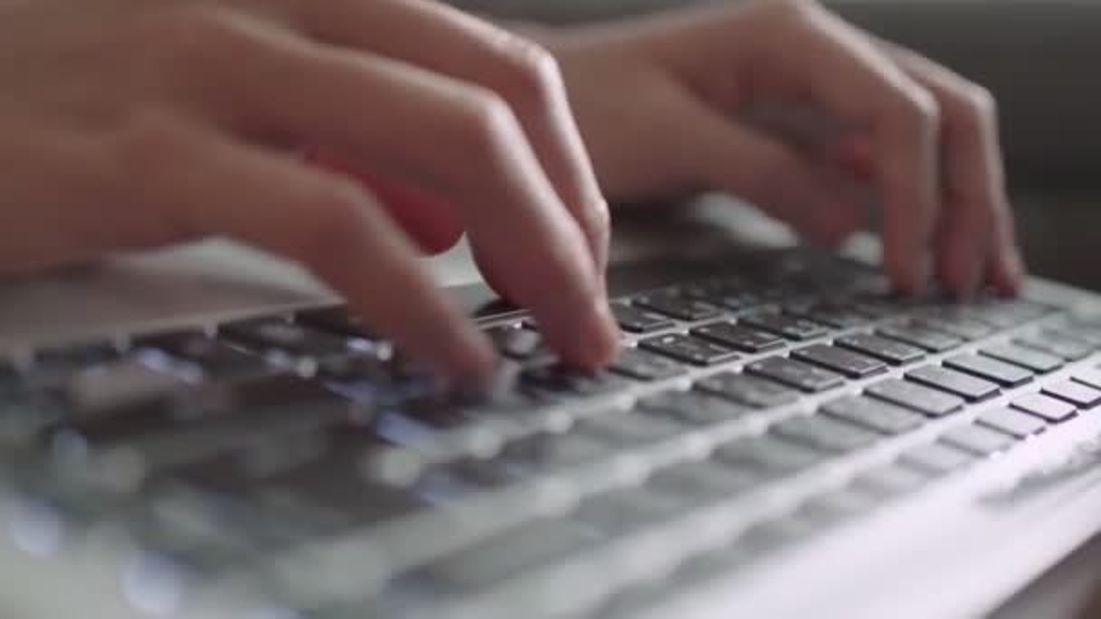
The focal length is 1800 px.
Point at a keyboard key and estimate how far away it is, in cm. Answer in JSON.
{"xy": [502, 558], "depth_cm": 18.3}
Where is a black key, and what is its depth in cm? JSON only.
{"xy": [283, 337], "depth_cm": 24.2}
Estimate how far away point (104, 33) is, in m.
0.252
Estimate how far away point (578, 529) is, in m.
0.190
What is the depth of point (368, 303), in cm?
22.7
